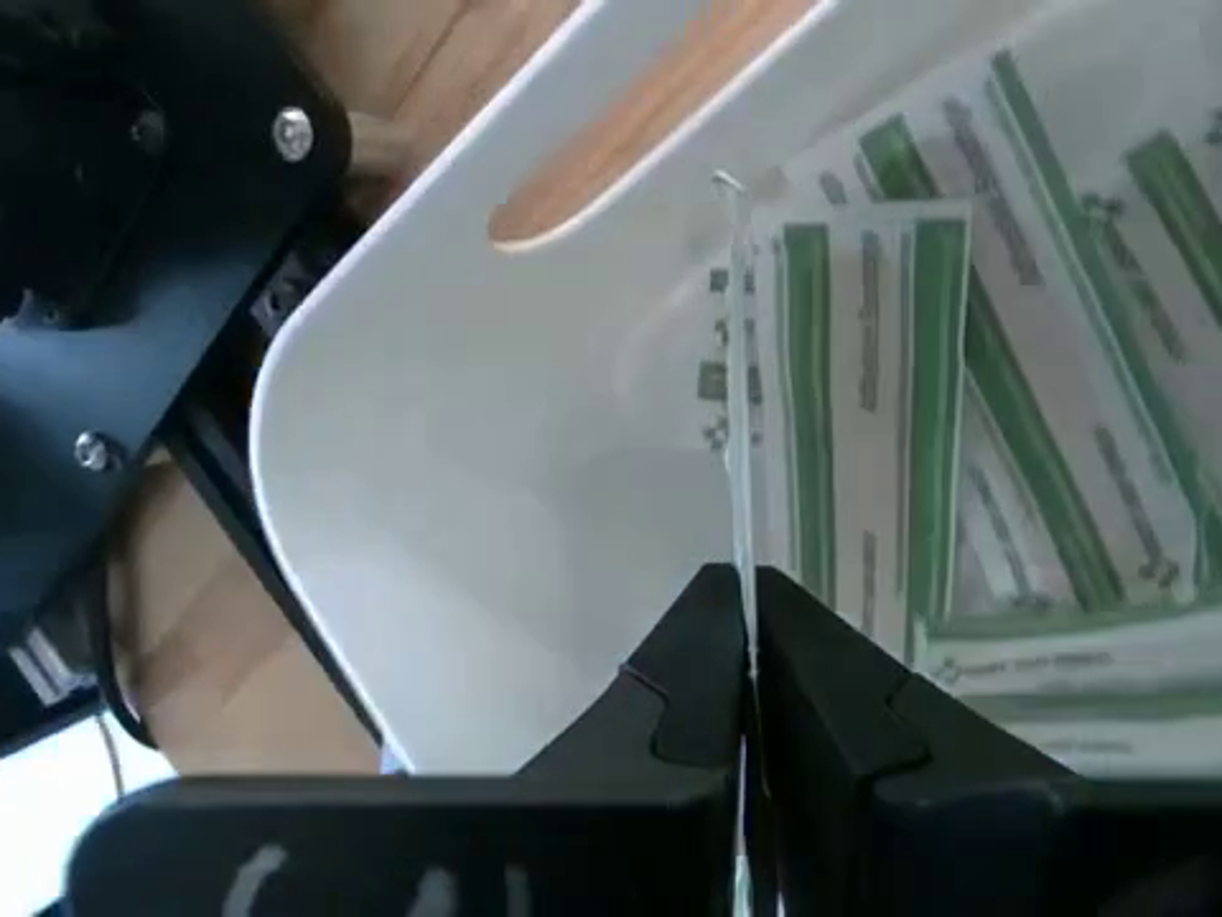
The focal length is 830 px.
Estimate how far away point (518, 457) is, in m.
0.168
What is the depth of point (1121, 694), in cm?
14.5
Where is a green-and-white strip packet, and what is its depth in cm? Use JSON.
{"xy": [859, 266], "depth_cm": 14.7}
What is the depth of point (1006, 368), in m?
0.143
